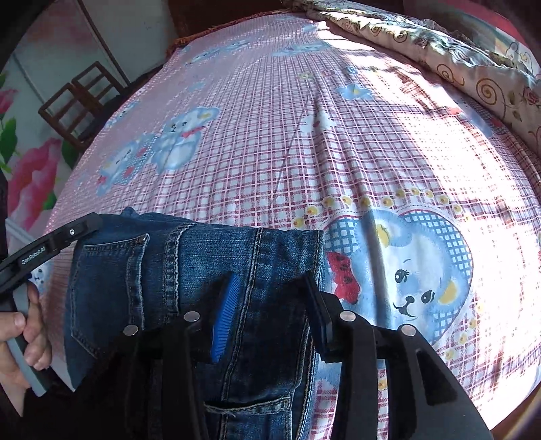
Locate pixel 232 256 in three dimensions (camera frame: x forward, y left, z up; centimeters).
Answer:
(13.1, 2.5, -1.9)

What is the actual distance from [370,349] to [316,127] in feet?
0.768

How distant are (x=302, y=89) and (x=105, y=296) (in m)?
0.378

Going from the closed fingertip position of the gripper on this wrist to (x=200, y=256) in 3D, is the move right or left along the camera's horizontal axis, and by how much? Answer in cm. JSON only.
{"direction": "left", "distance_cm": 4.8}

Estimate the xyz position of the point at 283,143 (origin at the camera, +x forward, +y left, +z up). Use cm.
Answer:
(22.6, -1.5, 9.6)

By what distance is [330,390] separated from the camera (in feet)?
0.352

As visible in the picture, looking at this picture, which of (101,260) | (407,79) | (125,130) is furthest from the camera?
(125,130)

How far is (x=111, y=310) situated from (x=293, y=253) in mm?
161

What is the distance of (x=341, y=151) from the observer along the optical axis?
0.658 feet

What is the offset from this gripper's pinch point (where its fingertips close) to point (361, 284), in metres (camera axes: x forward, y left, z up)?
(0.008, -0.065, -0.005)

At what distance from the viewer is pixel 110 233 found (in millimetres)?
168

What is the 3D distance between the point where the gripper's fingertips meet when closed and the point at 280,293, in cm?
1.1

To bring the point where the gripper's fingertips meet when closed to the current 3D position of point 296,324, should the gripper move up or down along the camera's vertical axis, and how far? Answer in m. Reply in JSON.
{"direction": "down", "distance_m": 0.019}

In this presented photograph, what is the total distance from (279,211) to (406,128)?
0.195 metres

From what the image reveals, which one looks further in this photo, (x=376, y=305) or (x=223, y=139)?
(x=223, y=139)

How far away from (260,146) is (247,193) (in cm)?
6.9

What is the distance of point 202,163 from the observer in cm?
24.1

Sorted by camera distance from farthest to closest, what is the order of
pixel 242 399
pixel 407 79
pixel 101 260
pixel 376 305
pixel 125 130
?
pixel 125 130 > pixel 407 79 > pixel 101 260 > pixel 376 305 > pixel 242 399

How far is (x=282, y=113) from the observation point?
0.257 m

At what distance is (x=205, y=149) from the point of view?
0.832ft

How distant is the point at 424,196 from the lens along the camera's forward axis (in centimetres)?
15.4

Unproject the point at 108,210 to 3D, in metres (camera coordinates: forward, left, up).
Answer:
(0.257, 0.256, 0.025)

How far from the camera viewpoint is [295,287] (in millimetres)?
119

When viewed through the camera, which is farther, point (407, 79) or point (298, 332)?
point (407, 79)

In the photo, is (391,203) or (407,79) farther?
(407,79)

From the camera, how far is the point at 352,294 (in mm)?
136

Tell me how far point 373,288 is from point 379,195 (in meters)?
0.083
